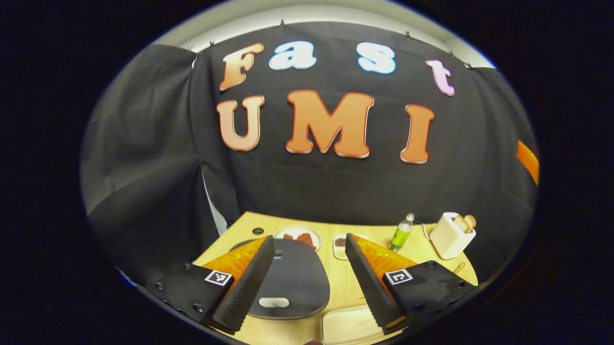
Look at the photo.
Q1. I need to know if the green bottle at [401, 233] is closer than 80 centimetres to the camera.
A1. Yes.

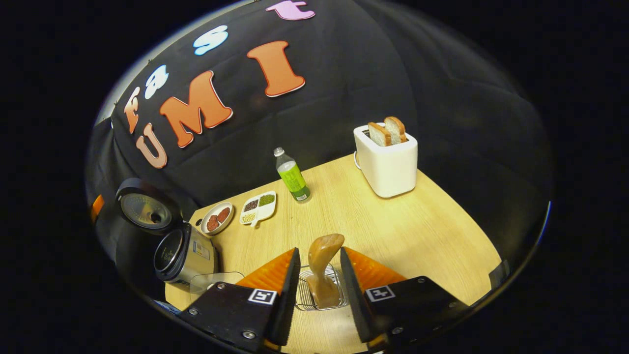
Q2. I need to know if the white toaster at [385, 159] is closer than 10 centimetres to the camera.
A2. No.

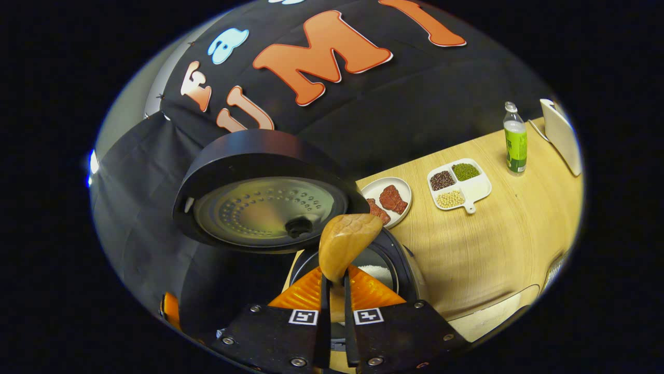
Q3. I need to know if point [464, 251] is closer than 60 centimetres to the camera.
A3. Yes.

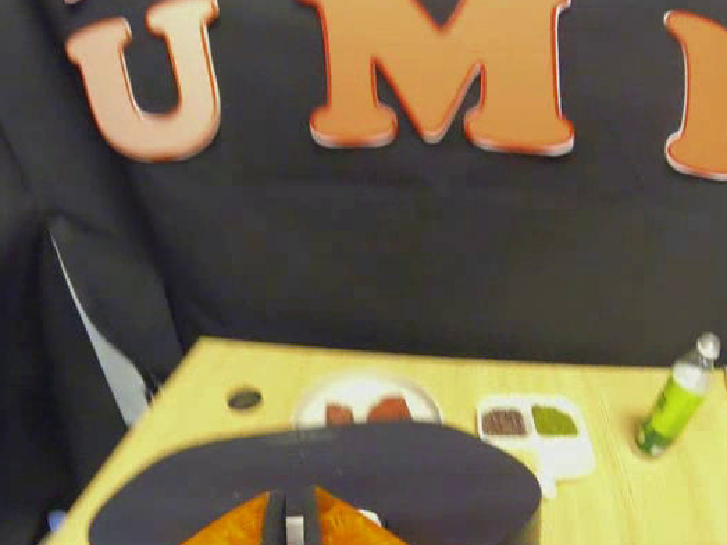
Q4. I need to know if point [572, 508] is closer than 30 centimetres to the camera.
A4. No.

